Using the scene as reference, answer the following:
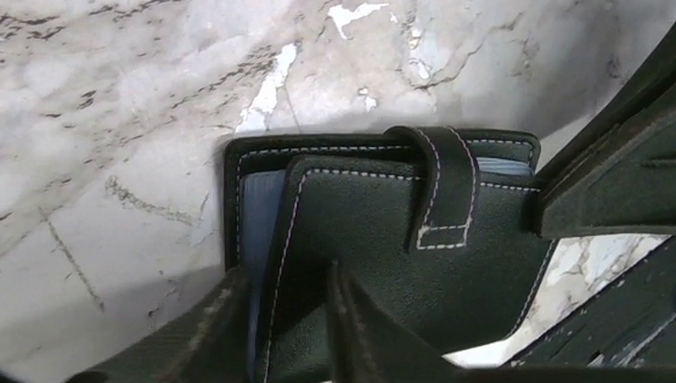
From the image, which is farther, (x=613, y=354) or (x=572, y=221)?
(x=613, y=354)

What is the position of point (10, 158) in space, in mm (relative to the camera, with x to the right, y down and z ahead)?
(-72, -7, 112)

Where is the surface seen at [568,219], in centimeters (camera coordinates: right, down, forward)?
(7.4, 0.9, 17.1)

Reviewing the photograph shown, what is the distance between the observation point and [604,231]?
17.4 centimetres

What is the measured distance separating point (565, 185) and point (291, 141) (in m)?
0.088

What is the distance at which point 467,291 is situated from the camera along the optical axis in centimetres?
17.8

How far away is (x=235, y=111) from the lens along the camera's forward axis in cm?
14.0

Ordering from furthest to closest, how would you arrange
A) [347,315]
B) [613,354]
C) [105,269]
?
[613,354] → [105,269] → [347,315]

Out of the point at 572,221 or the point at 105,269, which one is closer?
the point at 105,269

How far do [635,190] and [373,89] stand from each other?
8.7 cm

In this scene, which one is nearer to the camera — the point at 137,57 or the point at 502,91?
the point at 137,57

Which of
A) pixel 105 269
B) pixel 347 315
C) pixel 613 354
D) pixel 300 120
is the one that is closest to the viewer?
pixel 347 315

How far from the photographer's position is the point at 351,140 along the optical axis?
0.152 meters

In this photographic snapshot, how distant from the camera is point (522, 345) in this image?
0.854 feet

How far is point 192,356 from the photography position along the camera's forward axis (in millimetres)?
81

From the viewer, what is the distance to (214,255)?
0.483ft

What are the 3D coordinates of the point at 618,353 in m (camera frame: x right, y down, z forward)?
(0.174, 0.101, 0.330)

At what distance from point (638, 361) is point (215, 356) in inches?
13.55

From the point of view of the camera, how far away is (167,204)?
0.135 m

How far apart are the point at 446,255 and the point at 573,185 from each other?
0.145ft

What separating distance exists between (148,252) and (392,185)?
0.068 meters

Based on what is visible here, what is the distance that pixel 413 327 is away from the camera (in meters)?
0.172

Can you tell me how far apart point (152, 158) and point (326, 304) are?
0.193 feet
